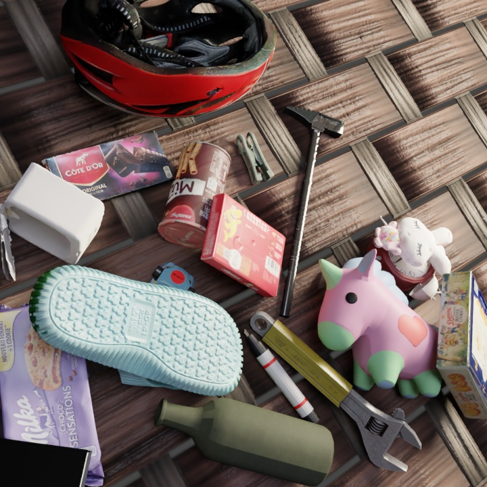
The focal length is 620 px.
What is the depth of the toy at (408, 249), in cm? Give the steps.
Endpoints: (373, 240), (452, 240)
Real span ≈ 10.9 cm
Apparent span = 452 − 373 = 79 px
Depth = focal length × real span / apparent span = 620 × 10.9 / 79 = 85.5 cm
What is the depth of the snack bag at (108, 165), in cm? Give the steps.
Endpoints: (48, 169), (159, 140)
Real span ≈ 14.8 cm
Apparent span = √((159 − 48)² + (169 − 140)²) = 115 px
Depth = focal length × real span / apparent span = 620 × 14.8 / 115 = 79.8 cm
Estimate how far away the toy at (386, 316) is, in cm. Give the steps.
Endpoints: (320, 259), (426, 397)
Real span ≈ 22.9 cm
Apparent span = √((426 − 320)² + (397 − 259)²) = 174 px
Depth = focal length × real span / apparent span = 620 × 22.9 / 174 = 81.6 cm
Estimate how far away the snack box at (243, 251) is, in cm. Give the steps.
Endpoints: (216, 194), (276, 295)
Real span ≈ 14.9 cm
Apparent span = √((276 − 216)² + (295 − 194)²) = 117 px
Depth = focal length × real span / apparent span = 620 × 14.9 / 117 = 79.0 cm
